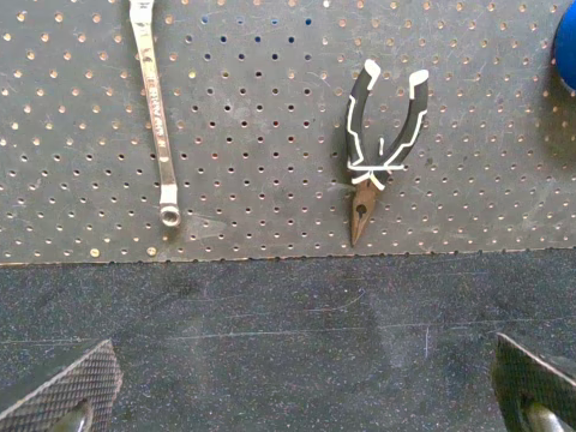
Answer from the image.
Q: From the wrist cam's point of view, where is the wrench at (x=154, y=108) relative to the gripper's aim, horizontally and vertically? Measure in meters.
A: left by 0.125 m, up by 0.015 m
Q: So how far away from us is the wrench at (x=154, y=108) in this picture? Measure in meters.
A: about 0.302 m
